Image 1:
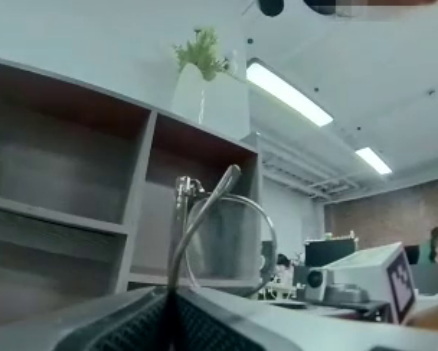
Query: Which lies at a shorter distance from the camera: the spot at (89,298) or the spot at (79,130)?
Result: spot at (89,298)
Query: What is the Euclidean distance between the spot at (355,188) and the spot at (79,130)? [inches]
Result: 202.0
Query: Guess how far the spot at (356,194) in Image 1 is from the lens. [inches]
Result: 170.8
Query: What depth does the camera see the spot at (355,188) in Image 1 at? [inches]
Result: 173.7
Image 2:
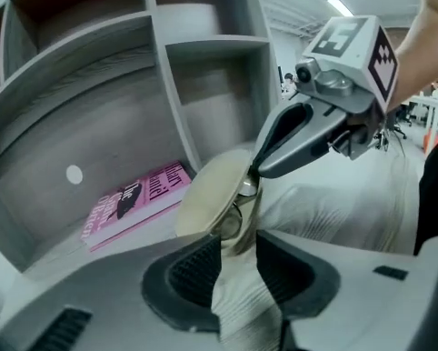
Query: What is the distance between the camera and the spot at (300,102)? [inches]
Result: 4.9
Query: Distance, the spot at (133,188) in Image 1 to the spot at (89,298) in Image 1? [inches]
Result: 9.3
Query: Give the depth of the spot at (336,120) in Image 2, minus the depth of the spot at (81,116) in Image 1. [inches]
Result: -11.0
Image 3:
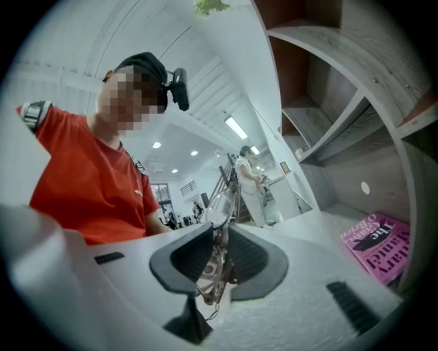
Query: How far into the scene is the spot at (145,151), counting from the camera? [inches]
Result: 86.9
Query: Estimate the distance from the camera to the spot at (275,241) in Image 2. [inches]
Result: 3.5
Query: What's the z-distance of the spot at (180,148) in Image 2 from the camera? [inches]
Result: 14.9
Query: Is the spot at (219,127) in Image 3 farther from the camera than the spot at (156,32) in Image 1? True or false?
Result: true
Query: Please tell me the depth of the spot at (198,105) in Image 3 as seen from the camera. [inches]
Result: 76.1
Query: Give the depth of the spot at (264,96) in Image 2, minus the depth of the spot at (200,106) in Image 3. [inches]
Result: -64.5
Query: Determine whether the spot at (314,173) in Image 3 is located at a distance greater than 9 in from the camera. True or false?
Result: true
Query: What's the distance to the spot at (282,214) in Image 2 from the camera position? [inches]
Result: 6.6
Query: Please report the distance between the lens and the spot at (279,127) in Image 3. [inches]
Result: 25.2
